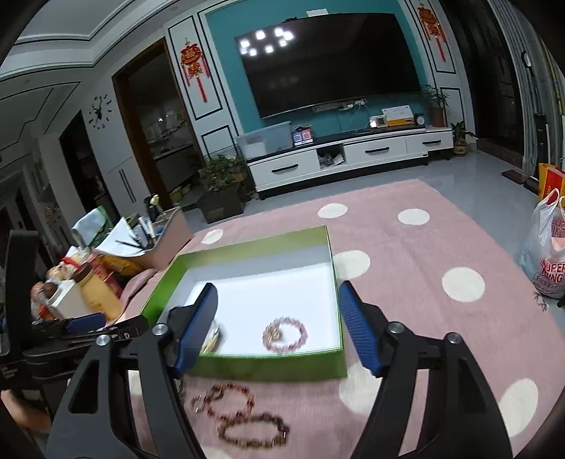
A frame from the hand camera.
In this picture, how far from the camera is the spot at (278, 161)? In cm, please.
About 177.7 cm.
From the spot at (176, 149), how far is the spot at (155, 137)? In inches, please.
About 31.9 in.
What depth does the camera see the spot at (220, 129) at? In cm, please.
About 193.9 cm.
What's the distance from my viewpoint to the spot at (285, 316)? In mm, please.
About 281 mm.
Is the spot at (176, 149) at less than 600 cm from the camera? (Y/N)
Y.
